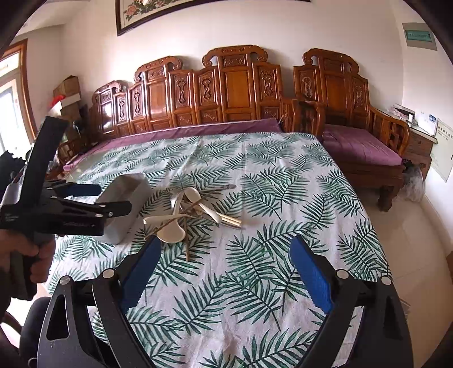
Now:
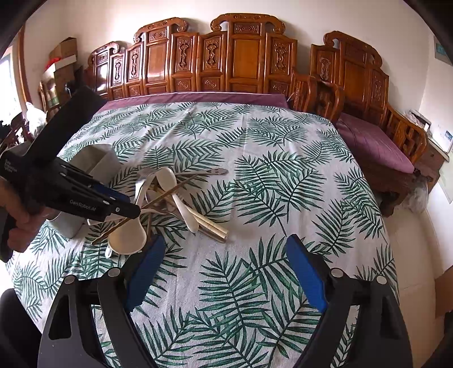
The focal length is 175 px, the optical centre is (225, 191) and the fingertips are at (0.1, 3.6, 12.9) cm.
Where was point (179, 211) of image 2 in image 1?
[207, 213]
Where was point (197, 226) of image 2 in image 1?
[220, 221]
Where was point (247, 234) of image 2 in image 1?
[254, 222]
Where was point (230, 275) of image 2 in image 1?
[246, 248]
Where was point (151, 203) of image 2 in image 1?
[185, 210]
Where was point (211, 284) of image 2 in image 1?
[234, 255]
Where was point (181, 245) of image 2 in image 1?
[210, 234]
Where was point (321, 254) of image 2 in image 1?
[309, 229]
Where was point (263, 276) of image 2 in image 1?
[268, 246]
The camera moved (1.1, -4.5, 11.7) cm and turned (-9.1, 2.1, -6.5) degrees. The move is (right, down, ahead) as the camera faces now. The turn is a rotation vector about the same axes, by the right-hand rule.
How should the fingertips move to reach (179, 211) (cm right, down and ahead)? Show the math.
Same point in image 1: (207, 213)
Lens distortion: small
With the camera's turn undone = (207, 213) rotated by (9.1, -2.1, 6.5) degrees = (200, 183)
Shift in y = 183 - 211 = -28 px
Pixels from centre = 183 - 191 = -8 px
Depth = (focal length · move down - pixels from centre · move ahead) / shift = (175 · (-4.5) - (-8) · 11.7) / (-28) = (-787.5 - (-93.6)) / (-28) = -693.9 / (-28) = 24.8 cm
Right of the camera ≈ -6.7 cm
Down from the camera ≈ 3.0 cm
From the fingertips = (right, down, depth) - fingertips = (-6.7, 3.0, 24.8) - (0.1, 3.6, 12.9) = (-6.8, -0.6, 11.9) cm
Would the fingertips close on that exact spot? no
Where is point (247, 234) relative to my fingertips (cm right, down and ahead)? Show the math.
Same point in image 1: (254, 222)
Lens distortion: small
With the camera's turn undone = (254, 222) rotated by (9.1, -2.1, 6.5) degrees = (245, 197)
Shift in y = 197 - 234 = -37 px
Pixels from centre = 197 - 191 = 6 px
Depth = (focal length · move down - pixels from centre · move ahead) / shift = (175 · (-4.5) - 6 · 11.7) / (-37) = (-787.5 - 70.2) / (-37) = -857.7 / (-37) = 23.2 cm
Right of the camera ≈ 3.0 cm
Down from the camera ≈ 5.9 cm
From the fingertips = (right, down, depth) - fingertips = (3.0, 5.9, 23.2) - (0.1, 3.6, 12.9) = (2.9, 2.3, 10.3) cm
Would the fingertips close on that exact spot? no
